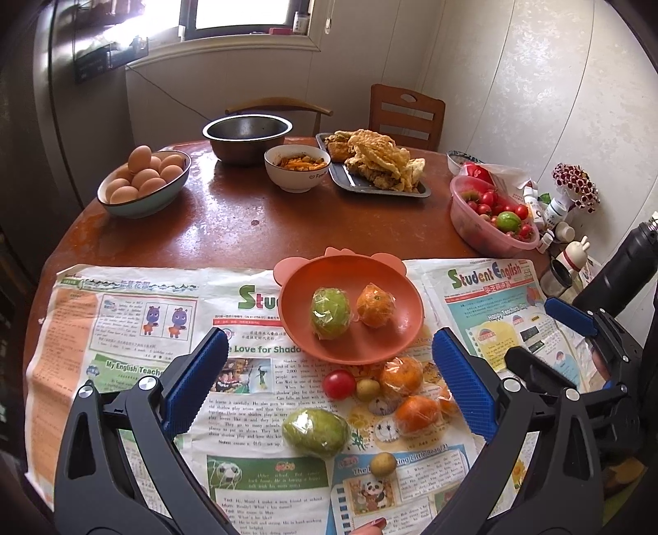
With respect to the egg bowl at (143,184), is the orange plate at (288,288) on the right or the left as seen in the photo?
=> Right.
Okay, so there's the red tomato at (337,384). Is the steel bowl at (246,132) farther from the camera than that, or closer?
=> Farther.
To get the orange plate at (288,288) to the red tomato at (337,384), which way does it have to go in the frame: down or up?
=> Down.
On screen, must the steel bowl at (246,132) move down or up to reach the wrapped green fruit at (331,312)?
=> Down.
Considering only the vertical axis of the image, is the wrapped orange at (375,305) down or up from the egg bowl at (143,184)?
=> Down.
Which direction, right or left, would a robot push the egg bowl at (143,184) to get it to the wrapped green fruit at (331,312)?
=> Right.
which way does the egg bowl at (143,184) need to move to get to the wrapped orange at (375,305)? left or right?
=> Right.
